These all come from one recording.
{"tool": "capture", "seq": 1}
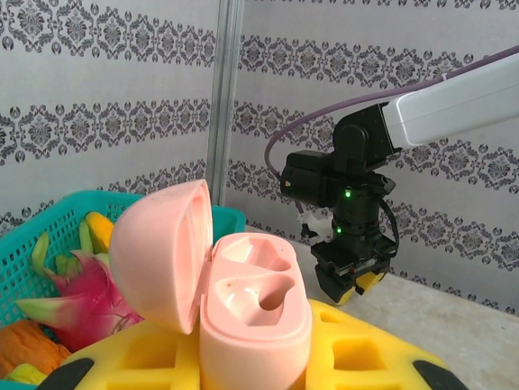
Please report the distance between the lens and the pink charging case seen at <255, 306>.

76 millimeters

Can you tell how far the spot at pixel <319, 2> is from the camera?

647 millimeters

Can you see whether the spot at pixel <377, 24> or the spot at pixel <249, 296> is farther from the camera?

the spot at pixel <377, 24>

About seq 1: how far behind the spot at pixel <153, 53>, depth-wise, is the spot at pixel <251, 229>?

158 millimeters

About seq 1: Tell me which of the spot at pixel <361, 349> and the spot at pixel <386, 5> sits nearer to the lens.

the spot at pixel <361, 349>

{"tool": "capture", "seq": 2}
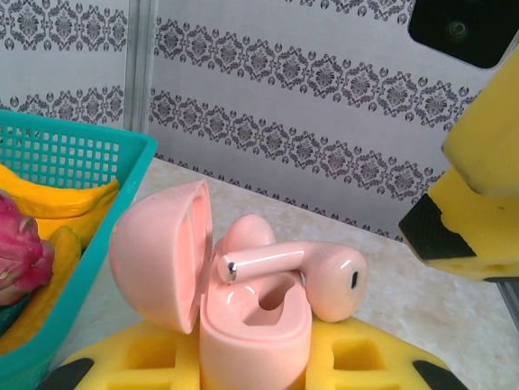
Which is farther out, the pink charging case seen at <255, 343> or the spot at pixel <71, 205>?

the spot at pixel <71, 205>

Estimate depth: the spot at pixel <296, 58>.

597 millimeters

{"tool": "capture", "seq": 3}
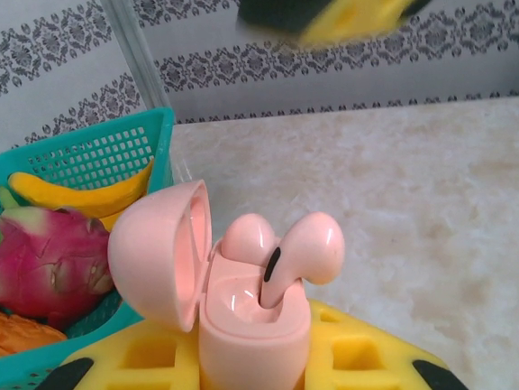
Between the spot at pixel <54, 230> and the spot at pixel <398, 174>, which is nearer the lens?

the spot at pixel <54, 230>

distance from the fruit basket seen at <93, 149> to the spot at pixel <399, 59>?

489 millimeters

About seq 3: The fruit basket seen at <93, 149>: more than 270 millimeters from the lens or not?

yes

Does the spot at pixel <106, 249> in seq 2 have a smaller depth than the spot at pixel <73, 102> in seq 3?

yes

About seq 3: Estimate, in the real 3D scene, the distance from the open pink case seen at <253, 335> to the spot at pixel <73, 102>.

635 millimeters

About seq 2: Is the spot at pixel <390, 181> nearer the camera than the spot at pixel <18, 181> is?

no

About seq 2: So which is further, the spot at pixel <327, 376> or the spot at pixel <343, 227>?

the spot at pixel <343, 227>

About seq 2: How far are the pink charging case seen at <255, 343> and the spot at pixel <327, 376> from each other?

14 millimeters

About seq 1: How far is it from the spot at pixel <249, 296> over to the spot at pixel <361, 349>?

25 millimeters

